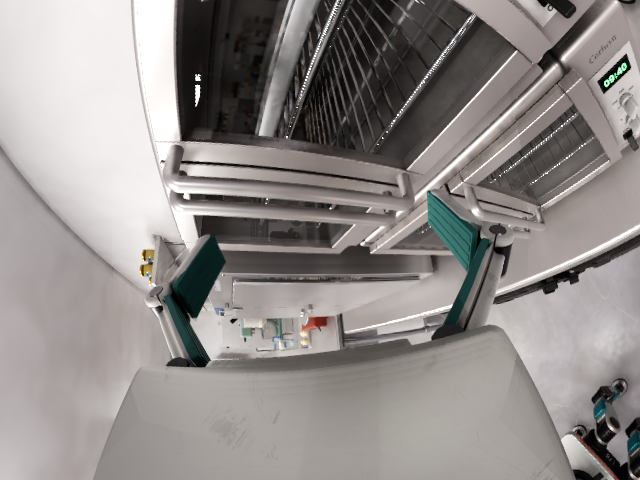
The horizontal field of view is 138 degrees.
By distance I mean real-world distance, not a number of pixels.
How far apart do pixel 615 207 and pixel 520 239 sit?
236 millimetres

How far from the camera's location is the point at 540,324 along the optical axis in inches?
40.62

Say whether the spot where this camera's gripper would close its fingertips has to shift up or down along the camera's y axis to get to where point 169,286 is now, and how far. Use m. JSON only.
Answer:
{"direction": "down", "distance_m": 0.033}

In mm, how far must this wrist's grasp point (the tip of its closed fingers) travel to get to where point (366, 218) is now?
109

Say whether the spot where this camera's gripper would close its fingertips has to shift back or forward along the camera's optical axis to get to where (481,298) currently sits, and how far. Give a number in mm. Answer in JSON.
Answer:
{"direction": "back", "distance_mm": 90}

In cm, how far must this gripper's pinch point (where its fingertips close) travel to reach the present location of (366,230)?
25.4

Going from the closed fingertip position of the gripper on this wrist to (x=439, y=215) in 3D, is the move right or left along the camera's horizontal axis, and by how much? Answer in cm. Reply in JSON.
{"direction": "right", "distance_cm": 7.0}

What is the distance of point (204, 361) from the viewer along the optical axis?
0.083 meters

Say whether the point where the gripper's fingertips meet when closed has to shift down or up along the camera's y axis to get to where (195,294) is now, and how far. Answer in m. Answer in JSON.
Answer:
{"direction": "down", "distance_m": 0.039}

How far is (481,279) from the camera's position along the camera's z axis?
83 millimetres

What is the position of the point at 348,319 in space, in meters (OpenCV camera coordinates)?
(0.142, 0.397, 1.281)

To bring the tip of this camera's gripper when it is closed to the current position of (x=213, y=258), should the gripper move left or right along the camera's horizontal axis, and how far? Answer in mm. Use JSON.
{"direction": "left", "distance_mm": 71}

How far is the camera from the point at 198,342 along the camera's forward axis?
4.10 inches

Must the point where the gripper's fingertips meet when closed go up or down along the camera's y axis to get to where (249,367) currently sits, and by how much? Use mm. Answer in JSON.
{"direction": "down", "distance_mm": 37}

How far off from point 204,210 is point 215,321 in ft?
15.061

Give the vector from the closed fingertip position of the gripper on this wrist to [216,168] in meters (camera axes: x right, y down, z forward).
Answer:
(-0.097, -0.059, 0.057)

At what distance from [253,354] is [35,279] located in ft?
12.733

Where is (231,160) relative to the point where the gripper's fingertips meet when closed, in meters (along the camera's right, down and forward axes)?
(-0.079, -0.063, 0.050)

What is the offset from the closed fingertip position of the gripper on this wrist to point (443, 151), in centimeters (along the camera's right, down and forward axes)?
(12.2, -7.9, 6.0)

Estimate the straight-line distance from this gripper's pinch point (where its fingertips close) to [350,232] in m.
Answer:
0.229
